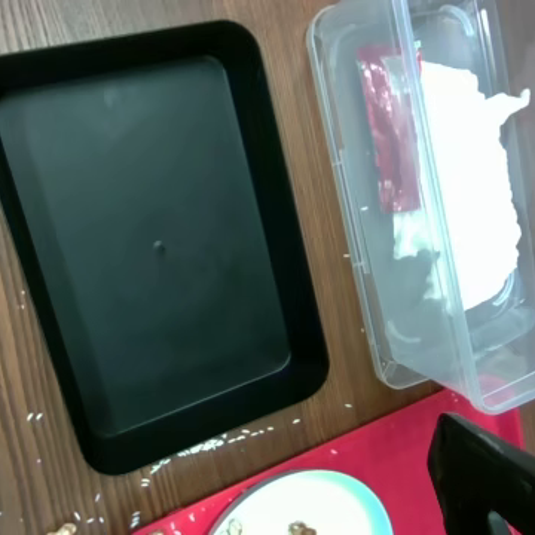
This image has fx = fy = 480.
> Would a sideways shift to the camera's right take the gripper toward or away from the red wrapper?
Toward.
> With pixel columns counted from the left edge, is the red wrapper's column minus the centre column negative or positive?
Positive.
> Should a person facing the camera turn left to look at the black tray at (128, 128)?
No.
